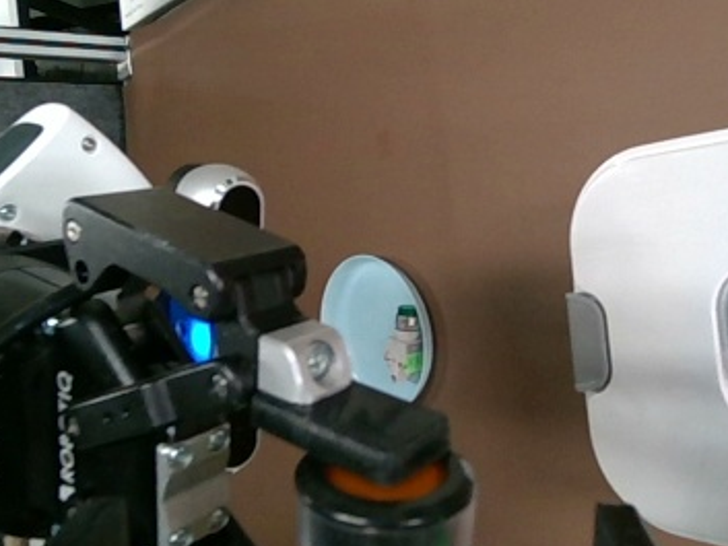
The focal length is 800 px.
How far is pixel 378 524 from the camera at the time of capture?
0.136 m

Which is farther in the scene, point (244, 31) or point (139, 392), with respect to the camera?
point (244, 31)

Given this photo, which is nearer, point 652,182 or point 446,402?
point 652,182

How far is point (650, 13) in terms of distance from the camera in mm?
610

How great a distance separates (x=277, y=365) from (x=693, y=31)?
0.547 metres

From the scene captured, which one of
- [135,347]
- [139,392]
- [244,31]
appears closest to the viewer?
[139,392]

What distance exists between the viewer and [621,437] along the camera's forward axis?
0.496m

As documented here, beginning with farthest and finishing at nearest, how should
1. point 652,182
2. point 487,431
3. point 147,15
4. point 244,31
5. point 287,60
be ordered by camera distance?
point 147,15
point 244,31
point 287,60
point 487,431
point 652,182

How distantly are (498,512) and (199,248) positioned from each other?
71.0cm

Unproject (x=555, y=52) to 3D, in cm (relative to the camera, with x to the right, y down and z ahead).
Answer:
(17.0, -19.5, 68.5)

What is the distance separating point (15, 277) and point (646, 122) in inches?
20.80

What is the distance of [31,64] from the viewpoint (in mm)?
1343

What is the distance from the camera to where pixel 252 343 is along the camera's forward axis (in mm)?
155

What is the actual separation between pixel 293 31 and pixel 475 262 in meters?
0.404

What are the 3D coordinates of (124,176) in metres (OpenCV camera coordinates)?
(-0.079, -0.032, 0.269)

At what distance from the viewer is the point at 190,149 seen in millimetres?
1228

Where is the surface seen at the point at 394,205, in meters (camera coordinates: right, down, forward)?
(0.035, -0.075, 0.876)

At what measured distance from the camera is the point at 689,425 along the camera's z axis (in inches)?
18.08

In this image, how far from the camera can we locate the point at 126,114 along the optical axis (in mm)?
1398

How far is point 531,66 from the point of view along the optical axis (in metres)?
0.708

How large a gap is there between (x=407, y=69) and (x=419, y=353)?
301 millimetres

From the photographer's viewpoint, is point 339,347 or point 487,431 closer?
point 339,347
